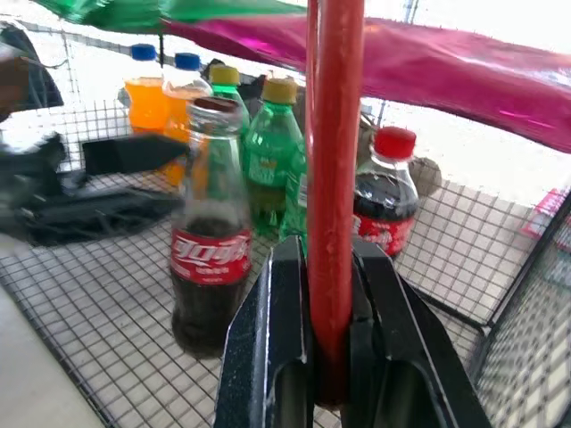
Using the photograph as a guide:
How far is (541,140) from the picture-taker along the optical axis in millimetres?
89

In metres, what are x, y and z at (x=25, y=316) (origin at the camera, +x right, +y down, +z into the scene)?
(-0.206, 0.083, 0.278)

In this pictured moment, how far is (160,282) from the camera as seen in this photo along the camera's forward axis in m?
0.330

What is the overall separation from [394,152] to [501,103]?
16.1 cm

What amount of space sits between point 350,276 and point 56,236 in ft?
0.612

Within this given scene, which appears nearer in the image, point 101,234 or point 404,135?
point 101,234

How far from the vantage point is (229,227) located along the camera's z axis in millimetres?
218

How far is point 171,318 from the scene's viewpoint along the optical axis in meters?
0.274

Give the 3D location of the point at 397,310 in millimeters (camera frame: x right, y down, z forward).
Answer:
(21, 18, 64)

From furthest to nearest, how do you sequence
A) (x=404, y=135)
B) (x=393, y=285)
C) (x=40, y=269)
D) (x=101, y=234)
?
(x=40, y=269)
(x=404, y=135)
(x=101, y=234)
(x=393, y=285)

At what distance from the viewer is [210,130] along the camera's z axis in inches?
7.82

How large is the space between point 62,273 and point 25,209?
0.166 m

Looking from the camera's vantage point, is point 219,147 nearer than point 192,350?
Yes

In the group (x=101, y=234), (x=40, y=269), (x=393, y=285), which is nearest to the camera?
(x=393, y=285)

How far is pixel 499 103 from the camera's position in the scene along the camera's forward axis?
90mm

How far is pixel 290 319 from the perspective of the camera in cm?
6.2

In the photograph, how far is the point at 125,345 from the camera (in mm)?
269

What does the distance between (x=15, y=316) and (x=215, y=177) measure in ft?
0.705

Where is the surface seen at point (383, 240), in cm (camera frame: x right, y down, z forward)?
(7.8, 2.1, 27.2)

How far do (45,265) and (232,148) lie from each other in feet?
0.800

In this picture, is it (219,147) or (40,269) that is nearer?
(219,147)

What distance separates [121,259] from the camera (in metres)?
0.349
